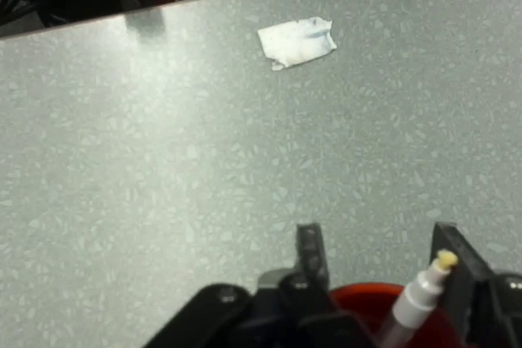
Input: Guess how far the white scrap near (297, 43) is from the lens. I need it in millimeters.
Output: about 270 mm
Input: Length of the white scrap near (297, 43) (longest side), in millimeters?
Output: about 39 mm
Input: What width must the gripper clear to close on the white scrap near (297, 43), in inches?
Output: about 1.0 in
